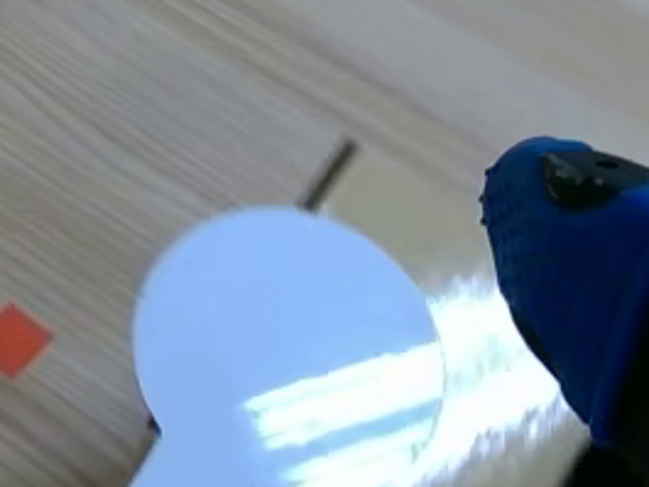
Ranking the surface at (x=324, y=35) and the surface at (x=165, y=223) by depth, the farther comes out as the surface at (x=324, y=35).
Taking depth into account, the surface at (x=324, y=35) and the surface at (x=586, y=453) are 23.6 centimeters apart.
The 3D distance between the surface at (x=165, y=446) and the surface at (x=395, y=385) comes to 5.2 centimeters.
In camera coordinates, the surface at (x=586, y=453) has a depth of 22.4 centimeters.
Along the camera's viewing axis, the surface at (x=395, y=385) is 21.5 centimeters out.
